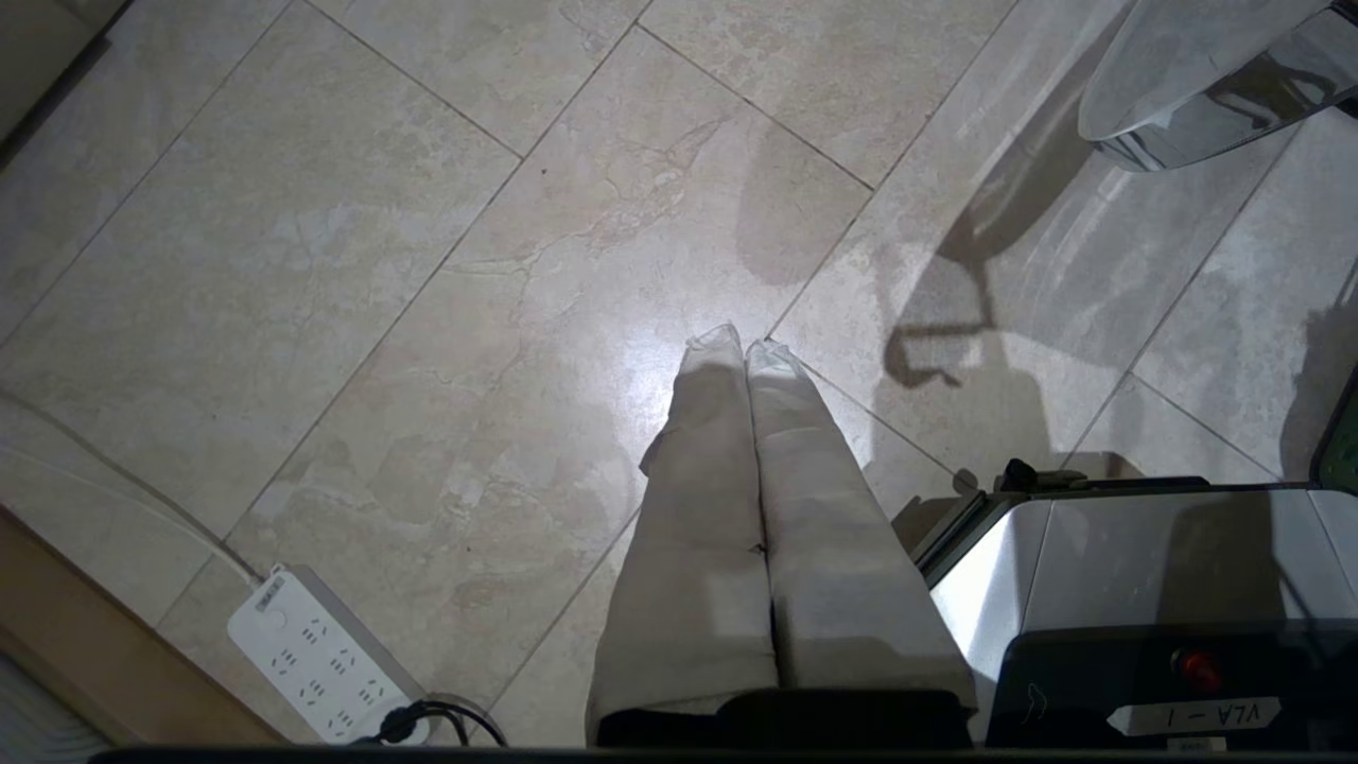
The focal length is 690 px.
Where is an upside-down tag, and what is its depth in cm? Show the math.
Location: (1193, 715)
Endpoints: (1111, 723), (1277, 713)
Apparent size = sqrt((1277 - 1111)^2 + (723 - 713)^2) = 166 px
Real size ≈ 11.4 cm
Distance = focal length * real size / apparent size = 690 * 11.4 / 166 = 47.4 cm
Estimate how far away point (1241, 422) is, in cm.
72.6
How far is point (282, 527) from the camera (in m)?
0.74
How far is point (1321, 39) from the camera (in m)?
0.18
